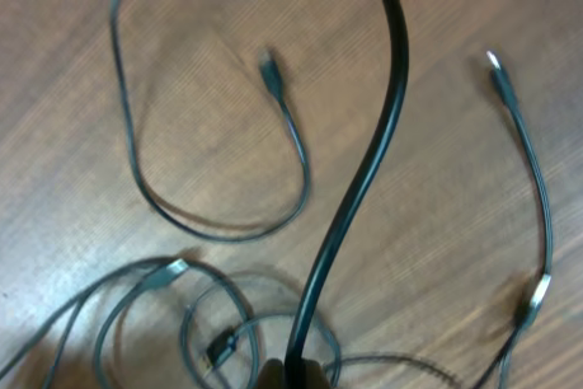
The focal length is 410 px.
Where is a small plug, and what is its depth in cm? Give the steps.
Position in the image: (268, 69)
Endpoints: (262, 52), (281, 102)
Size in pixels = √((281 − 262)² + (102 − 52)²) = 53 px
Actual size ≈ 3.0 cm
Distance from the camera = focal length × actual size ÷ size in pixels = 410 × 3.0 ÷ 53 = 23.2 cm
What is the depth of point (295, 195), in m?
0.24
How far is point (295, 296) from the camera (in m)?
0.25
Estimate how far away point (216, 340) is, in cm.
26.3
